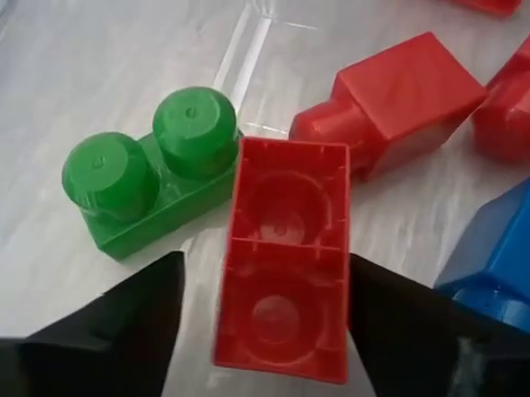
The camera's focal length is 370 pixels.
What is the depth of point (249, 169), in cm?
9.5
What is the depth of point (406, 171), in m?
0.136
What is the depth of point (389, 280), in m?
0.081
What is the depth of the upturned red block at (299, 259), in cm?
8.2
